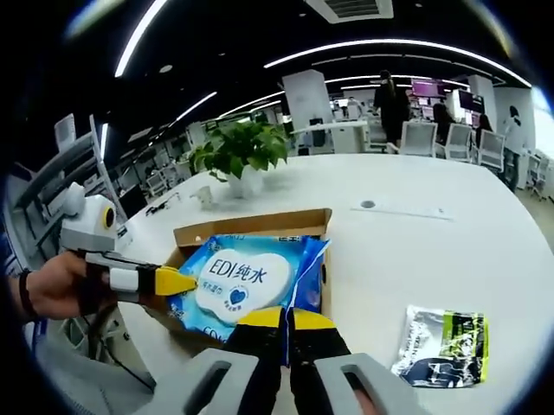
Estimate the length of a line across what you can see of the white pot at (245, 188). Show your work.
Physical size ≈ 13.2 cm
Edges: (231, 189), (261, 175)
Size in pixels = √((261 − 231)² + (189 − 175)²) = 33 px
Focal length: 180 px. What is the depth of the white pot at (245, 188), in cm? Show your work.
Distance = focal length × physical size ÷ size in pixels = 180 × 13.2 ÷ 33 = 72.0 cm
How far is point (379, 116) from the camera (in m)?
2.189
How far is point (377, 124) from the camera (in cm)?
231.8
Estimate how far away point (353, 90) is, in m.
4.683
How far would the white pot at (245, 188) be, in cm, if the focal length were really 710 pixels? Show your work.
Distance = focal length × physical size ÷ size in pixels = 710 × 13.2 ÷ 33 = 284.0 cm
